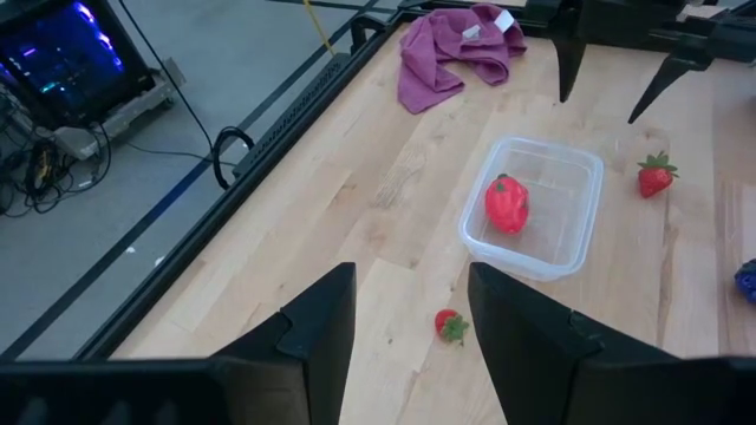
Measure longest side of the red fruit at pixel (x=508, y=211).
Answer:
It's about 64 mm long.
narrower than 20 mm, the red fruit at pixel (x=508, y=211)?
Answer:
no
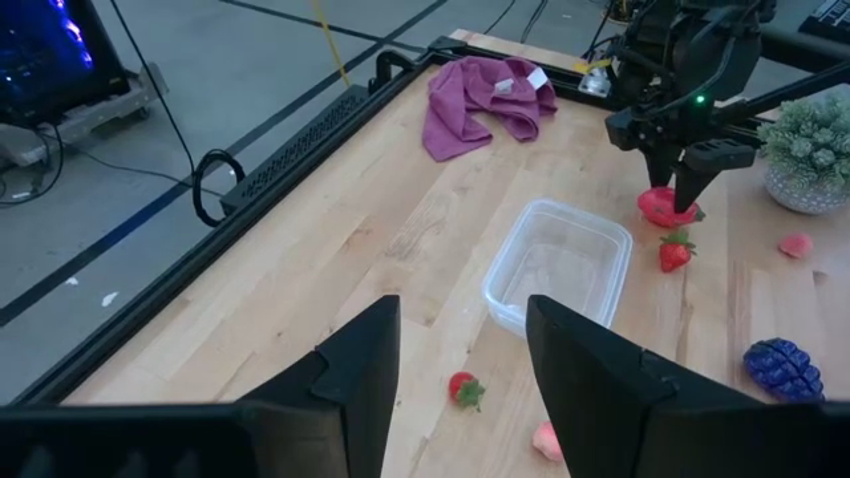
narrower than 63 mm, the strawberry at pixel (x=465, y=387)?
Answer:
yes
